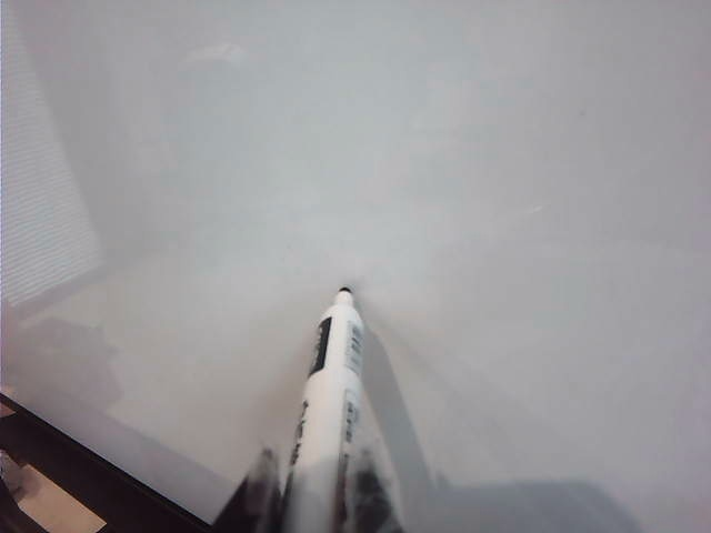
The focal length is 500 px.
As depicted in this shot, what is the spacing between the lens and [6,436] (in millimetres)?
566

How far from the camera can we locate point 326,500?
0.319 ft

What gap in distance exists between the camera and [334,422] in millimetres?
118
